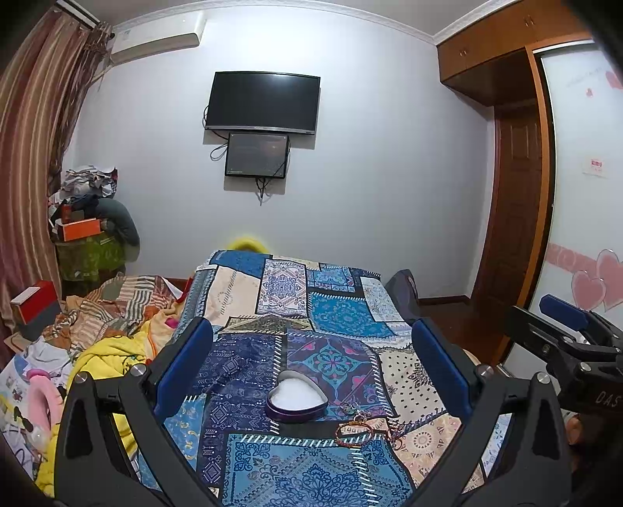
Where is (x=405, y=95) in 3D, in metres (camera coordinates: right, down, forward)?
(0.735, -1.236, 1.506)

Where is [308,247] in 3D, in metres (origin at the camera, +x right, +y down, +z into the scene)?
(-0.027, -0.029, 1.721)

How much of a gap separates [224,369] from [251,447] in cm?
16.5

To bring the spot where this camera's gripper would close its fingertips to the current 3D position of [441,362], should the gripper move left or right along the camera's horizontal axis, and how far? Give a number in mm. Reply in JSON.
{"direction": "right", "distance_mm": 54}

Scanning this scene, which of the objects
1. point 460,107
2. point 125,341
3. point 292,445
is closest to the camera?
point 292,445

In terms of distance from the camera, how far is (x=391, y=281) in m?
1.790

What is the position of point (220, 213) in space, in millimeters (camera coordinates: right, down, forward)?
(-634, -259, 1556)

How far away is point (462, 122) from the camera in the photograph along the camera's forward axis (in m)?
1.631

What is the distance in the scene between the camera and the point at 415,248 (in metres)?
1.862

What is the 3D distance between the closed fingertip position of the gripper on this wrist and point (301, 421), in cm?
29.7

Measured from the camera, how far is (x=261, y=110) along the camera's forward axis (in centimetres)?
134.2

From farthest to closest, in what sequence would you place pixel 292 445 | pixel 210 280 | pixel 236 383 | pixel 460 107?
pixel 460 107
pixel 210 280
pixel 236 383
pixel 292 445

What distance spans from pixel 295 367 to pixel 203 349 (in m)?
0.381

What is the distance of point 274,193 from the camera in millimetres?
1580

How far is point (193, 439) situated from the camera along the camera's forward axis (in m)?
0.246

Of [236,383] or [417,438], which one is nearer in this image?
[417,438]

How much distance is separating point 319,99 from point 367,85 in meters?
0.411

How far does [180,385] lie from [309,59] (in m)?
1.928

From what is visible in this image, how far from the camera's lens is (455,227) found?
187.6 centimetres

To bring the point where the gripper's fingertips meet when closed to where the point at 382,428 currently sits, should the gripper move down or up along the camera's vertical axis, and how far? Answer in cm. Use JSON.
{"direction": "down", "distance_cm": 26.3}

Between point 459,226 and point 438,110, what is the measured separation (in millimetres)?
1056

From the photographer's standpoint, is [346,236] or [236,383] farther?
[346,236]

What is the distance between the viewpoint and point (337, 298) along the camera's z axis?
0.876 m

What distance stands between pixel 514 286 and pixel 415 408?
1.873 m

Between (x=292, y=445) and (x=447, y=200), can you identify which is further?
(x=447, y=200)

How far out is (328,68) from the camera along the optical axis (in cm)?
137.8

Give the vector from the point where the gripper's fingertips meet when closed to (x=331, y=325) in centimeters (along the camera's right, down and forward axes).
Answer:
(6.0, 19.3, 58.0)
